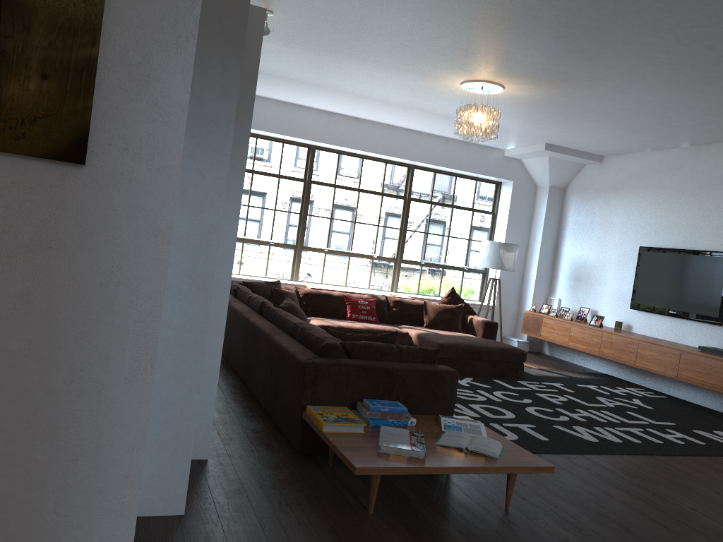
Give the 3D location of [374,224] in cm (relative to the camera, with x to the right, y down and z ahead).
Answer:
(19, -69, 921)

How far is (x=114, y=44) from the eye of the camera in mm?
1276

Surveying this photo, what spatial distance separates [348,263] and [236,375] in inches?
157

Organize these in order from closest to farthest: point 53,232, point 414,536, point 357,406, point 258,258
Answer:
point 53,232
point 414,536
point 357,406
point 258,258

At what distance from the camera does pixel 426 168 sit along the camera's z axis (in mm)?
9394

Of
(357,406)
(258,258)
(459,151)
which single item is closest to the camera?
(357,406)

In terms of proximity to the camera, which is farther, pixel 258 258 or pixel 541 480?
pixel 258 258

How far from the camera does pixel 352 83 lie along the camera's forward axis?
268 inches

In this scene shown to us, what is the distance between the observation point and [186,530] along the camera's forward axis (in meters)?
2.56

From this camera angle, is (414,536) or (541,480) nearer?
(414,536)

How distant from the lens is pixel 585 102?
6307 mm

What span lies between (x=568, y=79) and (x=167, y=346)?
14.8 feet

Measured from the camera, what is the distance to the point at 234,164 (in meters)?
3.28

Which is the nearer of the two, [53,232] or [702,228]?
[53,232]

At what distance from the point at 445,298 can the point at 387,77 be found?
121 inches

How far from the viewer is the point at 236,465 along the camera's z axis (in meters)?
3.35

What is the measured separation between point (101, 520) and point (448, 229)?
862cm

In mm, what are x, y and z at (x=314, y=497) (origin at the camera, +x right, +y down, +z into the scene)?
(-230, 1111, 3065)

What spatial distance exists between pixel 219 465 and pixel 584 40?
12.8 feet

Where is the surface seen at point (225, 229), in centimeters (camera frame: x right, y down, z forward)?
(-72, -22, 330)

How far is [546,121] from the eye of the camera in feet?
24.1

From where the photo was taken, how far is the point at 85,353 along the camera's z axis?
1.31 m

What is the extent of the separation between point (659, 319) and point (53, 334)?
7.74 metres
